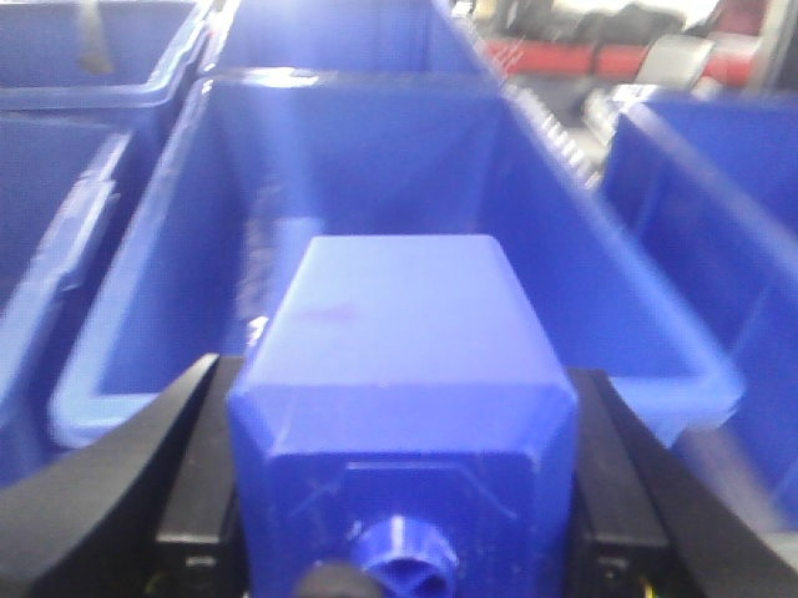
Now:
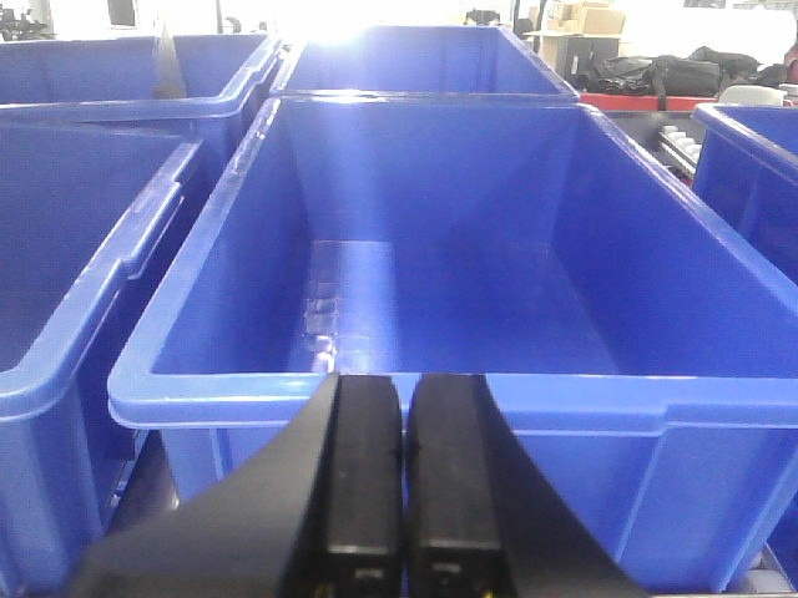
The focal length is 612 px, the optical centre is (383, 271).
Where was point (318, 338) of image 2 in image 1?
[249, 324]
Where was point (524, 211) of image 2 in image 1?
[450, 192]
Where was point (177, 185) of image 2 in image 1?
[110, 184]
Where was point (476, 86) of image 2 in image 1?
[410, 58]
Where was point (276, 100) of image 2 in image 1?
[207, 82]
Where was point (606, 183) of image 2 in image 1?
[522, 175]
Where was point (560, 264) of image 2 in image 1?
hidden
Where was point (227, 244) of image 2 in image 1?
[162, 249]
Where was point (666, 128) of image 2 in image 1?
[589, 100]
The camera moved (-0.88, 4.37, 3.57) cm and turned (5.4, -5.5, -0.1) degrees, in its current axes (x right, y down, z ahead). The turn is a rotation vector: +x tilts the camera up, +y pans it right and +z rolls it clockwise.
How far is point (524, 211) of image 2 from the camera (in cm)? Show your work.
Same point in image 1: (450, 192)
Lens distortion: small
With the camera's turn undone = (450, 192) rotated by (-5.4, 5.5, 0.1) degrees = (510, 250)
Disparity in y = 250 − 211 = 39 px
Pixels from centre = 250 − 271 = -21 px
Depth = (focal length × move down − pixels from centre × move ahead) ÷ disparity = (612 × 4.37 − (-21) × 3.57) ÷ 39 = (2674.44 − (-74.97)) ÷ 39 = 2749.41 ÷ 39 = 70.5 cm
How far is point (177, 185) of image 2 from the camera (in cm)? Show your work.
Same point in image 1: (110, 184)
Lens distortion: small
With the camera's turn undone = (110, 184) rotated by (-5.4, 5.5, 0.1) degrees = (180, 244)
Disparity in y = 244 − 185 = 59 px
Pixels from centre = 244 − 271 = -27 px
Depth = (focal length × move down − pixels from centre × move ahead) ÷ disparity = (612 × 4.37 − (-27) × 3.57) ÷ 59 = (2674.44 − (-96.39)) ÷ 59 = 2770.83 ÷ 59 = 47.0 cm
